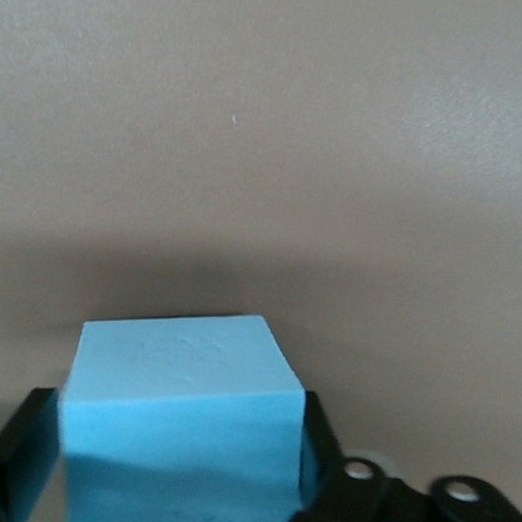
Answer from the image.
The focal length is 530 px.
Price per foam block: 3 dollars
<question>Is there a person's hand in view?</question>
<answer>No, there is no hand in view.</answer>
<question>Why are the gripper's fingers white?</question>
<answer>They're black, not white.</answer>
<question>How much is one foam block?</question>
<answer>3 dollars</answer>
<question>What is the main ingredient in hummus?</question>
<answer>Chickpeas</answer>
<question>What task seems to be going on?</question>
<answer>A gripper seems to be grasping or holding a block.</answer>
